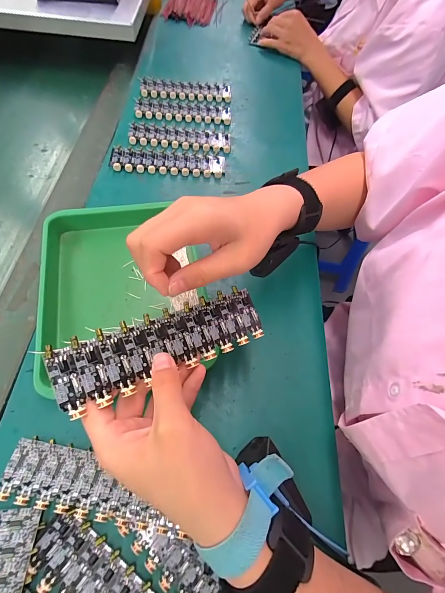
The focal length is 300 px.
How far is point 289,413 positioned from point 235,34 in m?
0.755

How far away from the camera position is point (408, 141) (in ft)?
0.850

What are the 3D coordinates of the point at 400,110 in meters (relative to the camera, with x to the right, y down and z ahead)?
(0.176, -0.184, 0.297)

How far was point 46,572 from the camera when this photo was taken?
21.5 cm

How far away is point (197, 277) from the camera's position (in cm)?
21.2

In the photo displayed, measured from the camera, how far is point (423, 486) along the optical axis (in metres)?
0.188

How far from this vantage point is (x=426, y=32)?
453mm

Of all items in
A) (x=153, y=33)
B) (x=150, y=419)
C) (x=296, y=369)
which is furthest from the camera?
(x=153, y=33)

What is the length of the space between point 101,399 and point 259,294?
0.706ft

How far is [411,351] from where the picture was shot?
0.201 meters

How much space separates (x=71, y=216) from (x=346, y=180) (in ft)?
1.007

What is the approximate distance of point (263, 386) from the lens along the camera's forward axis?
0.306 m

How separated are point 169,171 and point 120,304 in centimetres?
22.0

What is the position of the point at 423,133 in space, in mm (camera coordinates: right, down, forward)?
(166, -134, 248)

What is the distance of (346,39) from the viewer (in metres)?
0.573

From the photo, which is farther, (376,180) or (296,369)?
(296,369)

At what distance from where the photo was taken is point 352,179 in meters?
0.310

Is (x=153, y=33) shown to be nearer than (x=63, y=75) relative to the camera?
No

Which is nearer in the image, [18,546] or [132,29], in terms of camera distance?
[18,546]

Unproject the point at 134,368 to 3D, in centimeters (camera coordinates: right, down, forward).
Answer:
(-6.0, 4.8, 20.2)

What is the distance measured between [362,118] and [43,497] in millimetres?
735

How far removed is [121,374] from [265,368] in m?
0.162

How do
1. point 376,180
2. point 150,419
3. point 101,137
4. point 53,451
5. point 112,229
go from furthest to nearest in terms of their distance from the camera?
point 101,137 → point 112,229 → point 376,180 → point 53,451 → point 150,419
